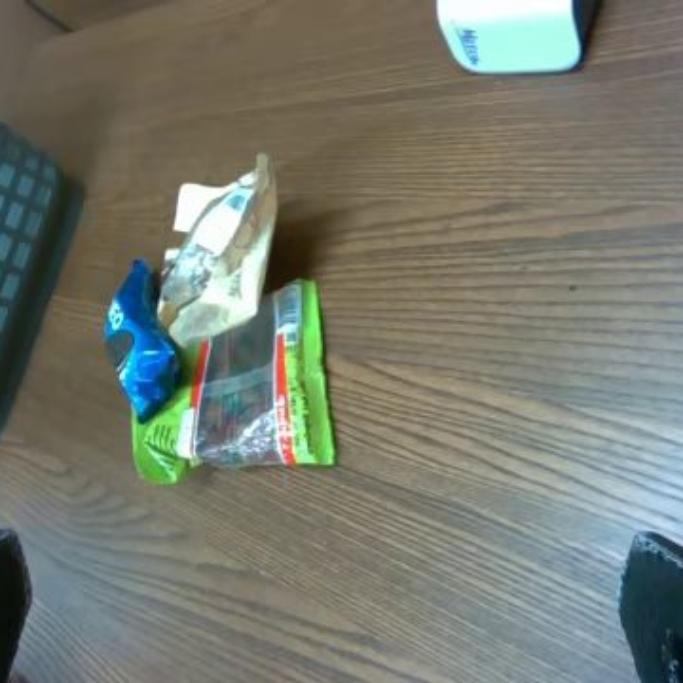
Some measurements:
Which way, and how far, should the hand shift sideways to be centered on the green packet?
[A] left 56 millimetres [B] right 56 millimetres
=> [A] left 56 millimetres
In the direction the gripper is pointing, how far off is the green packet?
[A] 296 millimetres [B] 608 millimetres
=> [A] 296 millimetres
